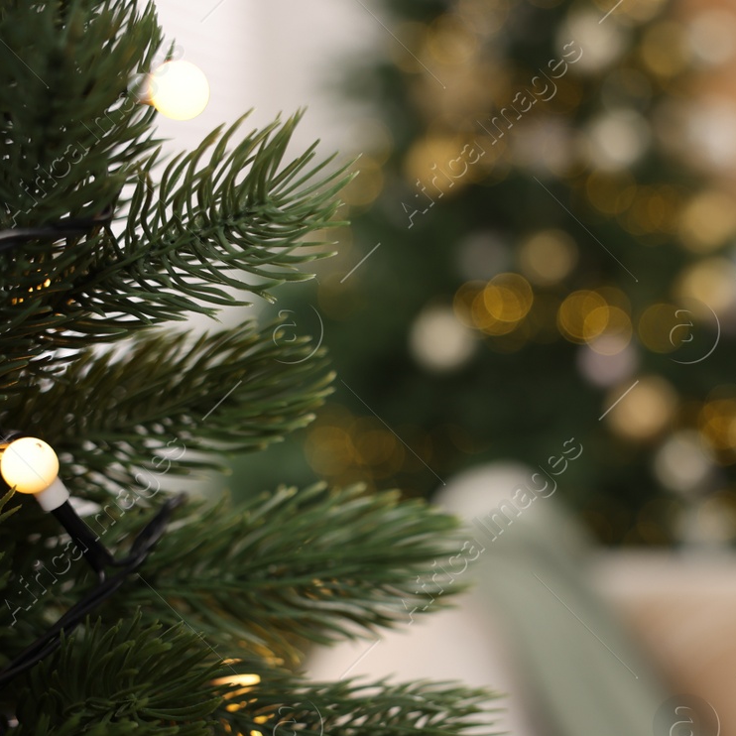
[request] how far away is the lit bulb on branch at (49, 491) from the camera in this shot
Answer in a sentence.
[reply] The lit bulb on branch at (49, 491) is at a depth of 38.0 cm.
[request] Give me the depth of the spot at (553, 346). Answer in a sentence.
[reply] The camera sees the spot at (553, 346) at a depth of 275.1 cm.
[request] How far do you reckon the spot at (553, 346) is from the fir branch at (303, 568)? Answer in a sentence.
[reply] The distance of the spot at (553, 346) from the fir branch at (303, 568) is about 233.9 cm.
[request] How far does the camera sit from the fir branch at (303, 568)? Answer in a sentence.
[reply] Looking through the camera, the fir branch at (303, 568) is about 44.9 cm away.
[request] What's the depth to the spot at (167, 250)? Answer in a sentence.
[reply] The spot at (167, 250) is at a depth of 40.8 cm.
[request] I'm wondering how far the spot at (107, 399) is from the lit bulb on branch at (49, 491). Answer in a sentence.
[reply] From the lit bulb on branch at (49, 491) to the spot at (107, 399) it is 6.2 cm.
